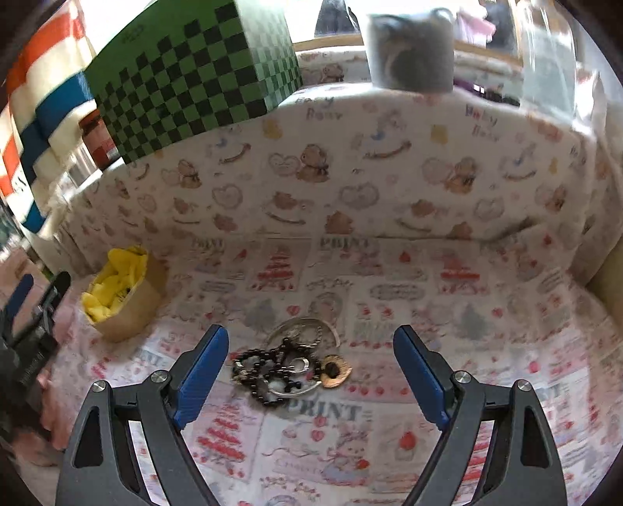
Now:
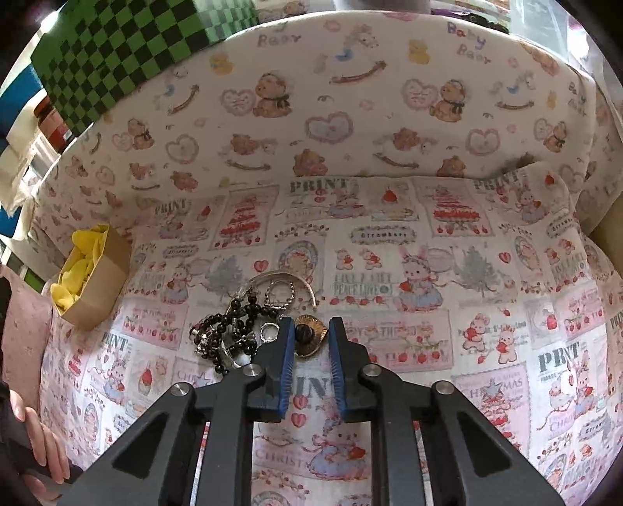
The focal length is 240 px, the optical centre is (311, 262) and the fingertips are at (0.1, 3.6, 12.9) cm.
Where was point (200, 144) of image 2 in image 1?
[244, 194]
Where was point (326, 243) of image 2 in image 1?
[349, 296]
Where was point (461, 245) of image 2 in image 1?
[461, 302]
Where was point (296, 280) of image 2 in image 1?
[323, 325]
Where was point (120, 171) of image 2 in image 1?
[162, 202]
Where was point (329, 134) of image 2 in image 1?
[358, 201]
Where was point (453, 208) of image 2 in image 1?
[457, 270]
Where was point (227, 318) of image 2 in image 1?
[268, 354]
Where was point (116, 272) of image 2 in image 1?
[152, 295]
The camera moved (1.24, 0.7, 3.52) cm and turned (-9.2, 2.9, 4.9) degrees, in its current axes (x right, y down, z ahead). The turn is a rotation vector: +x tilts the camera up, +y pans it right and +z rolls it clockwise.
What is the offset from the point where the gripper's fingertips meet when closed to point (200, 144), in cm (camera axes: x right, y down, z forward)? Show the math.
In image 1: (244, 194)
Lens distortion: too large to triangulate
Estimated depth ≈ 17.6 cm
Right of the camera ≈ -9.8 cm
Down from the camera ≈ -10.4 cm
From the fingertips = (right, down, depth) − fingertips = (-9.8, -10.4, 17.6) − (0.1, 3.6, 12.9) = (-9.9, -14.0, 4.7) cm
Would closing now pinch that exact spot? no
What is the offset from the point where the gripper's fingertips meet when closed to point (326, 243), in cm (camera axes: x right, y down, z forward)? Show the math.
In image 1: (349, 296)
Lens distortion: too large to triangulate
Estimated depth ≈ 16.4 cm
Right of the camera = (x − centre x) × depth / focal length = (326 − 311) × 16.4 / 240 = 1.0 cm
Down from the camera = (y − centre y) × depth / focal length = (243 − 262) × 16.4 / 240 = -1.3 cm
From the fingertips = (right, down, depth) − fingertips = (1.0, -1.3, 16.4) − (0.1, 3.6, 12.9) = (0.9, -4.9, 3.5) cm
Would closing now pinch that exact spot? no
